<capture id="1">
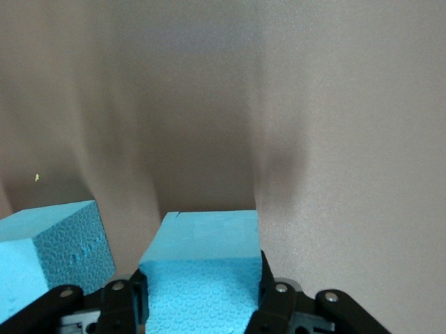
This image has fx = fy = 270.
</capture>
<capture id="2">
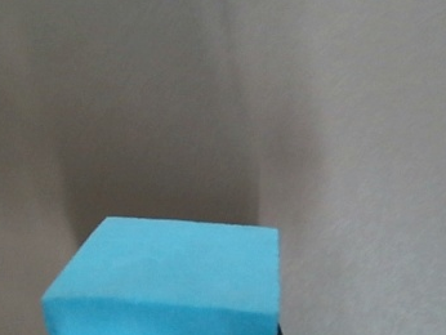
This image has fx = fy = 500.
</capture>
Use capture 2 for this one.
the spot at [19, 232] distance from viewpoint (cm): 20.7
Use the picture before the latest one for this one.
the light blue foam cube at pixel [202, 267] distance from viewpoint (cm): 12.1
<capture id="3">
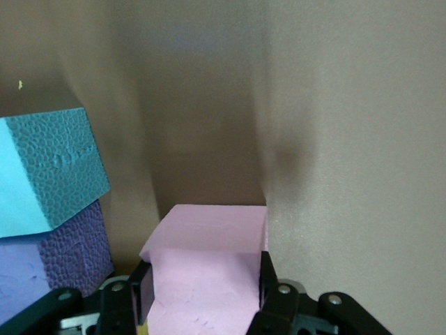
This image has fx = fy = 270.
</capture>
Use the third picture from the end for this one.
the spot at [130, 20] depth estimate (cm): 16.4
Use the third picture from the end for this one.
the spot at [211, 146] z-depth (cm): 17.6
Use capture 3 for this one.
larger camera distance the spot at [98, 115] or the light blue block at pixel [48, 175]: spot at [98, 115]
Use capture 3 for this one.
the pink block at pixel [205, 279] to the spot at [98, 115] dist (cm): 12.5
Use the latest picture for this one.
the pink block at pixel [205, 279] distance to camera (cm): 12.8
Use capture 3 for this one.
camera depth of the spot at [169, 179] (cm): 18.3
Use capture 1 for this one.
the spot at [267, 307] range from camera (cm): 9.6
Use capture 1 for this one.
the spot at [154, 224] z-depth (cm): 19.2
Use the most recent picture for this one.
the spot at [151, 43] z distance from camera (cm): 15.9
